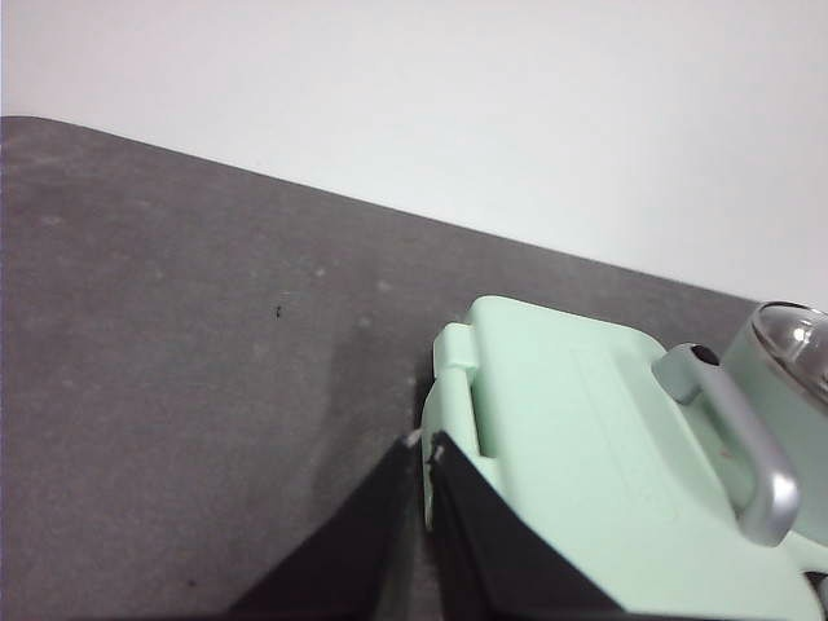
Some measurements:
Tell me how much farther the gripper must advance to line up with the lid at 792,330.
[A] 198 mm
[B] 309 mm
[B] 309 mm
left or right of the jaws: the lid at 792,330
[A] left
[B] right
[B] right
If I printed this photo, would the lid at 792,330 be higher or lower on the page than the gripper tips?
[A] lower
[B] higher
[B] higher
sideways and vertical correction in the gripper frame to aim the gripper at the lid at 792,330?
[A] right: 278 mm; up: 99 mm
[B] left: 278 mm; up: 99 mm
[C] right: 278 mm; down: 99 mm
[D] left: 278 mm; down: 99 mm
[C] right: 278 mm; down: 99 mm
